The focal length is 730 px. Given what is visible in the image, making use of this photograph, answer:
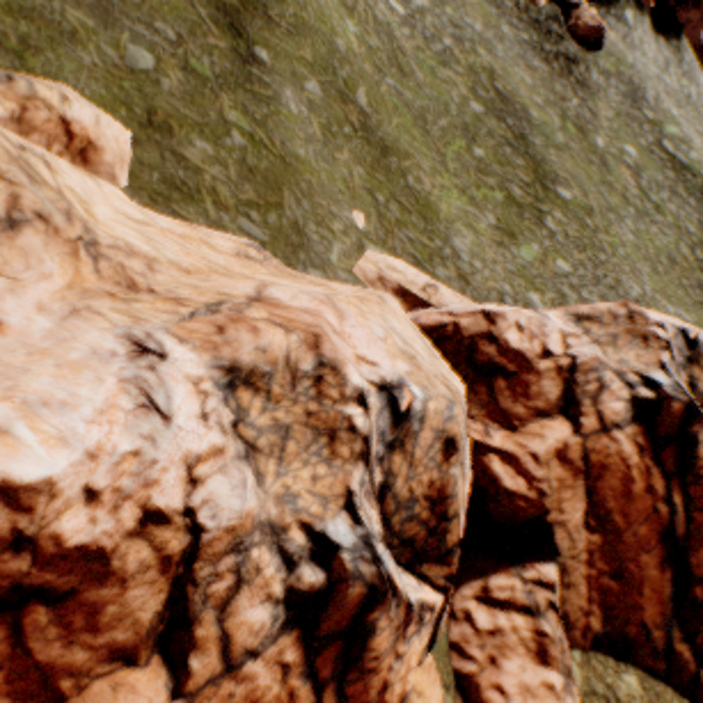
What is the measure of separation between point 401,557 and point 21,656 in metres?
9.16

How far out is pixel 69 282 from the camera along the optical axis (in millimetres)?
15711

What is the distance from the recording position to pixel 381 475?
16.0 meters

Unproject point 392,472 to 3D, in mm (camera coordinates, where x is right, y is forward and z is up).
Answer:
(787, 16258, -2683)

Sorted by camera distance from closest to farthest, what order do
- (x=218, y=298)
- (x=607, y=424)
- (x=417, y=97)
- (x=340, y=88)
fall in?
(x=218, y=298)
(x=607, y=424)
(x=340, y=88)
(x=417, y=97)

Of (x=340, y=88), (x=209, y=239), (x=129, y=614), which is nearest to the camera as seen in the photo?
(x=129, y=614)

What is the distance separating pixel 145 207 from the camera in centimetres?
2305

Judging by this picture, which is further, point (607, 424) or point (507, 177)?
point (507, 177)

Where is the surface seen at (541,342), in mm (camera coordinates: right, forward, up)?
(5934, 25258, 224)

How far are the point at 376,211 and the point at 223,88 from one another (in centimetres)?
805

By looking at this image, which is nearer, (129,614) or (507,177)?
(129,614)

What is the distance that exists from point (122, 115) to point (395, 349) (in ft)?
45.7

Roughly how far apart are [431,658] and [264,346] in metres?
10.8

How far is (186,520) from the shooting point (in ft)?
38.2

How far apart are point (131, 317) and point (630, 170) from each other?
156ft

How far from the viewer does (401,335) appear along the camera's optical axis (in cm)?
1863

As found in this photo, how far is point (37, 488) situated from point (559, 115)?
164 ft

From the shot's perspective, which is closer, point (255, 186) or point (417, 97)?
point (255, 186)

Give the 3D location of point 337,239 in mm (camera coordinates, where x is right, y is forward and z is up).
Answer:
(-732, 28673, 4251)

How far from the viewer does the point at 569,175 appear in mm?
46990

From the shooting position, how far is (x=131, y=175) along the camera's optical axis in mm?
23432

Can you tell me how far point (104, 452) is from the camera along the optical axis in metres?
10.4

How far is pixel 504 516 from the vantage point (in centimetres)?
2260
